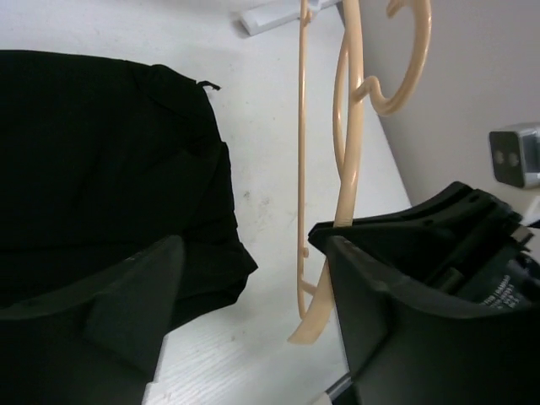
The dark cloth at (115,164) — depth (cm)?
Around 26.7 centimetres.
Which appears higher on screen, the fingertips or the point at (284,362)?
The fingertips are higher in the 2D image.
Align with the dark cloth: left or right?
Confirmed: left.
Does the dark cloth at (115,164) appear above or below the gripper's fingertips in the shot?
The dark cloth at (115,164) appears above the gripper's fingertips in the shot.
